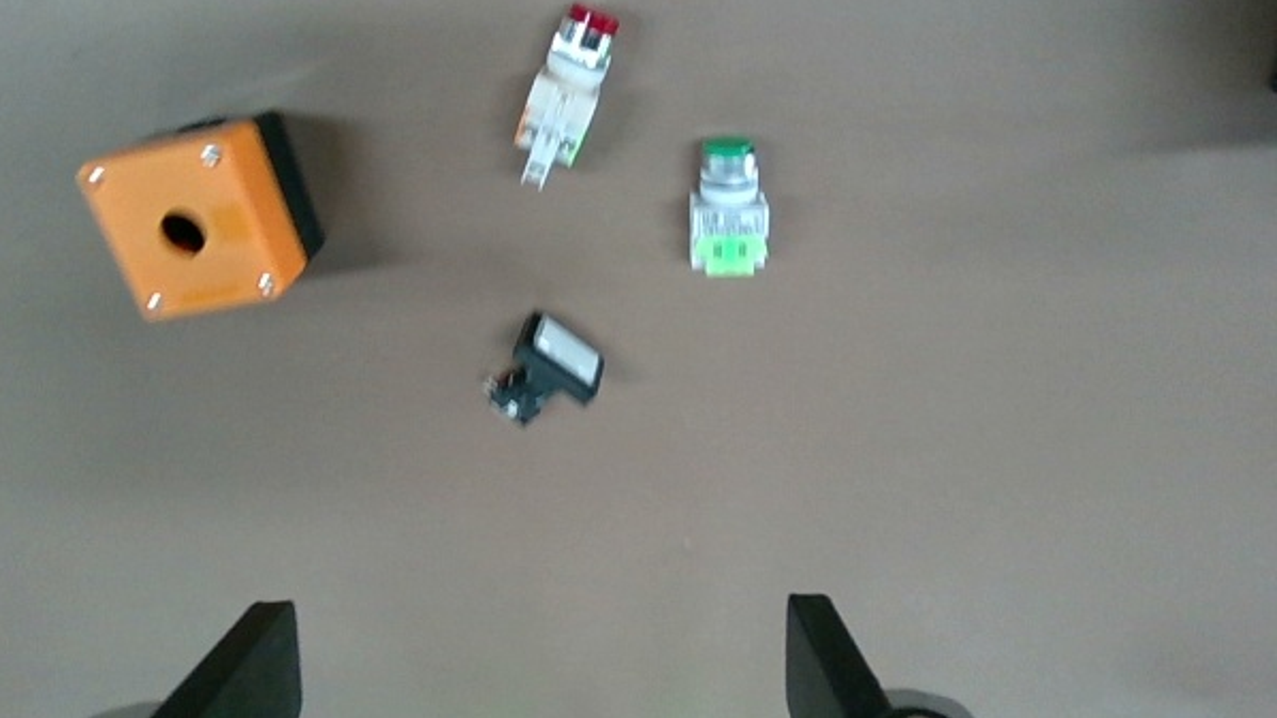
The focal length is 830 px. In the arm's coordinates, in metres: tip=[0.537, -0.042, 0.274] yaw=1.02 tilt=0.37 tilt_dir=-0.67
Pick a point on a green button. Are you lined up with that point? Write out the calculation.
Green button: at (729, 204)
Spot straight below the gripper: (602, 173)
Gap right in the picture ≈ 0.062 m
Gap up in the picture ≈ -0.009 m
Picture right, in the arm's axes = (cos(yaw), sin(yaw)) = (cos(1.02), sin(1.02)) = (0.523, 0.852)
Picture up, in the arm's axes = (-sin(yaw), cos(yaw)) = (-0.852, 0.523)
Move = gap right × picture right + gap up × picture up = 0.062 × (0.523, 0.852) + (-0.009) × (-0.852, 0.523) = (0.040, 0.048) m
New position = tip + move = (0.537, -0.042) + (0.040, 0.048) = (0.577, 0.006) m
Length of the move = √(0.040² + 0.048²) = 0.062 m
Lined up (within 0.02 m)? 0.062 ≥ 0.02, so no
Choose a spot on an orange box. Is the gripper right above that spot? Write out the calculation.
Orange box: at (201, 212)
Spot straight below the gripper: (602, 173)
Gap right in the picture ≈ -0.180 m
Gap up in the picture ≈ 0.003 m
Picture right, in the arm's axes = (cos(yaw), sin(yaw)) = (cos(1.02), sin(1.02)) = (0.523, 0.852)
Picture up, in the arm's axes = (-sin(yaw), cos(yaw)) = (-0.852, 0.523)
Move = gap right × picture right + gap up × picture up = -0.180 × (0.523, 0.852) + 0.003 × (-0.852, 0.523) = (-0.097, -0.152) m
New position = tip + move = (0.537, -0.042) + (-0.097, -0.152) = (0.440, -0.194) m
Length of the move = √((-0.097)² + (-0.152)²) = 0.180 m
Lined up (within 0.02 m)? 0.180 ≥ 0.02, so no
